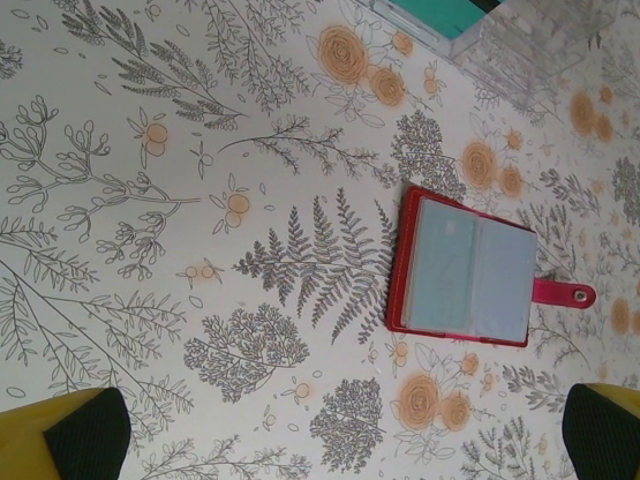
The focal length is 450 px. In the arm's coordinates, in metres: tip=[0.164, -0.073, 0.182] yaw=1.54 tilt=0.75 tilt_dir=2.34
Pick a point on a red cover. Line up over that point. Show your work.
Red cover: pixel (577, 295)
Where the gripper would land: (166, 324)
Error right in the picture: about 0.334 m
Error up in the picture: about 0.000 m
Picture right, in the arm's axes = (cos(yaw), sin(yaw)) = (cos(1.54), sin(1.54)) = (0.031, 1.000)
Picture up, in the arm's axes = (-sin(yaw), cos(yaw)) = (-1.000, 0.031)
Move = error right * picture right + error up * picture up = 0.334 * (0.031, 1.000) + 0.000 * (-1.000, 0.031) = (0.010, 0.334) m
New position = tip + move = (0.164, -0.073) + (0.010, 0.334) = (0.174, 0.261) m
Length of the move = sqrt(0.010^2 + 0.334^2) = 0.334 m
Lined up before moving (within 0.02 m)? 0.334 >= 0.02, so no
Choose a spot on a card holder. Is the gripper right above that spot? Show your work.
Card holder: pixel (464, 284)
Where the gripper would land: (166, 324)
Error right in the picture: about 0.216 m
Error up in the picture: about 0.014 m
Picture right, in the arm's axes = (cos(yaw), sin(yaw)) = (cos(1.54), sin(1.54)) = (0.031, 1.000)
Picture up, in the arm's axes = (-sin(yaw), cos(yaw)) = (-1.000, 0.031)
Move = error right * picture right + error up * picture up = 0.216 * (0.031, 1.000) + 0.014 * (-1.000, 0.031) = (-0.007, 0.216) m
New position = tip + move = (0.164, -0.073) + (-0.007, 0.216) = (0.157, 0.143) m
Length of the move = sqrt((-0.007)^2 + 0.216^2) = 0.216 m
Lined up (within 0.02 m)? 0.216 >= 0.02, so no
